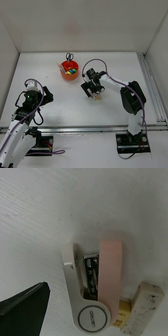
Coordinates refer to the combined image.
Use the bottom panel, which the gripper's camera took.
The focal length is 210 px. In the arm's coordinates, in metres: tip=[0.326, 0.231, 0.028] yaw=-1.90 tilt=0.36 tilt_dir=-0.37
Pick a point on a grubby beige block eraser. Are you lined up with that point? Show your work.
Grubby beige block eraser: at (145, 306)
Going straight down, the gripper lands at: (108, 287)
Error right in the picture ≈ 0.030 m
Error up in the picture ≈ -0.030 m
Picture right, in the arm's axes = (cos(yaw), sin(yaw)) = (cos(-1.90), sin(-1.90)) = (-0.323, -0.946)
Picture up, in the arm's axes = (-sin(yaw), cos(yaw)) = (0.946, -0.323)
Move = error right × picture right + error up × picture up = 0.030 × (-0.323, -0.946) + (-0.030) × (0.946, -0.323) = (-0.038, -0.019) m
Target = tip + move = (0.326, 0.231) + (-0.038, -0.019) = (0.288, 0.212) m
Distance to move = √((-0.038)² + (-0.019)²) = 0.042 m
Lined up (within 0.02 m)? 0.042 ≥ 0.02, so no
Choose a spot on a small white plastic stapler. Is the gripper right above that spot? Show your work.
Small white plastic stapler: at (72, 283)
Going straight down, the gripper lands at: (108, 287)
Error right in the picture ≈ -0.024 m
Error up in the picture ≈ 0.009 m
Picture right, in the arm's axes = (cos(yaw), sin(yaw)) = (cos(-1.90), sin(-1.90)) = (-0.323, -0.946)
Picture up, in the arm's axes = (-sin(yaw), cos(yaw)) = (0.946, -0.323)
Move = error right × picture right + error up × picture up = -0.024 × (-0.323, -0.946) + 0.009 × (0.946, -0.323) = (0.016, 0.020) m
Target = tip + move = (0.326, 0.231) + (0.016, 0.020) = (0.342, 0.251) m
Distance to move = √(0.016² + 0.020²) = 0.026 m
Lined up (within 0.02 m)? 0.026 ≥ 0.02, so no
